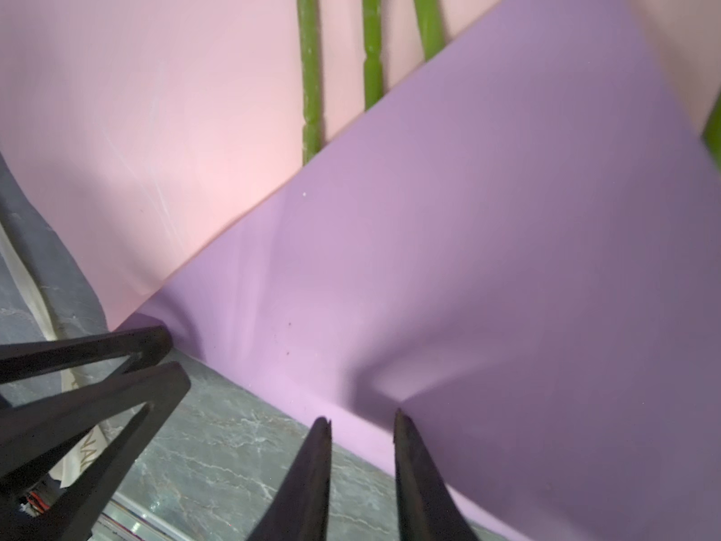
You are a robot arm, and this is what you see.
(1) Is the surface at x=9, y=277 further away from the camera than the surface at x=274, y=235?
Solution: yep
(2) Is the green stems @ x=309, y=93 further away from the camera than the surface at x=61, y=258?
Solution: nope
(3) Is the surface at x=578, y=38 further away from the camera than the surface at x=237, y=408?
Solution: nope
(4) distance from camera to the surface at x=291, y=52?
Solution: 9 centimeters
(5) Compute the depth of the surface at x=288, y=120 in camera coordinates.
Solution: 9 centimeters
